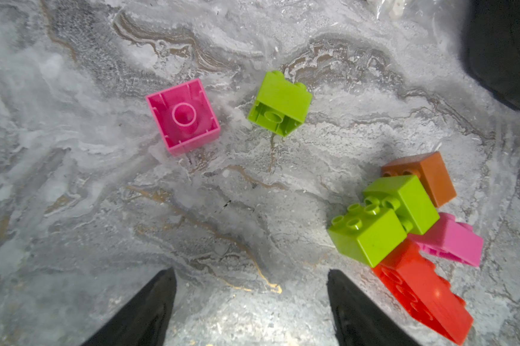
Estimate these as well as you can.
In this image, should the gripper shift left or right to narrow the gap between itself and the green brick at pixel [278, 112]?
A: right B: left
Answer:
A
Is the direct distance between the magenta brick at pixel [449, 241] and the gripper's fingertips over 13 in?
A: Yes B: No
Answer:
B
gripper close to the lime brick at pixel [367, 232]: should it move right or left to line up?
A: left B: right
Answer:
B
